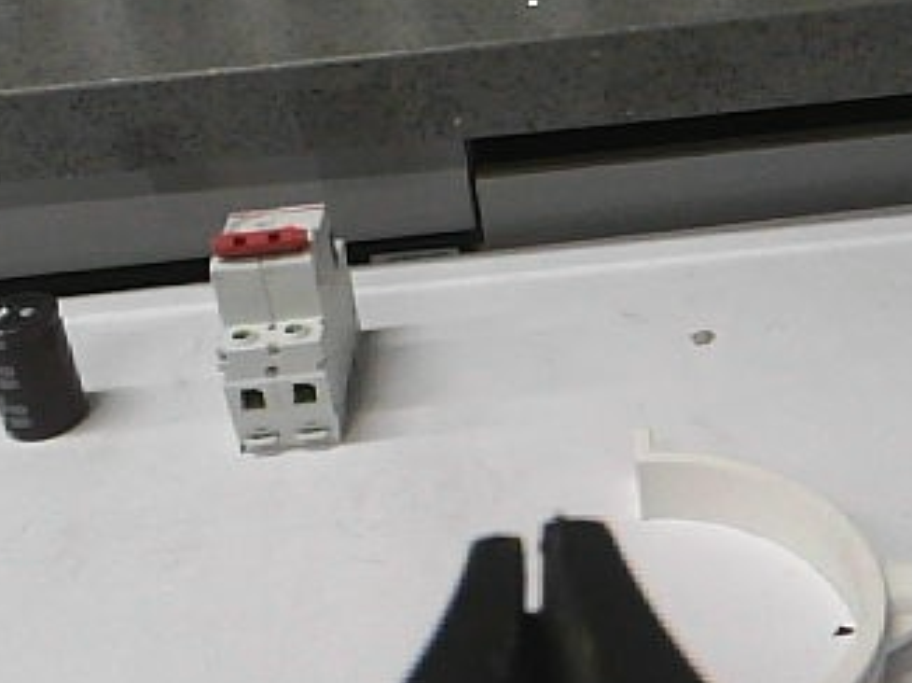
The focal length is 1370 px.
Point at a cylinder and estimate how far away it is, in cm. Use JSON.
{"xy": [18, 334], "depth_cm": 48.5}
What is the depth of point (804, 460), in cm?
44.0
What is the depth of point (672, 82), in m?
0.553
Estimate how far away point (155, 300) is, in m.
0.589
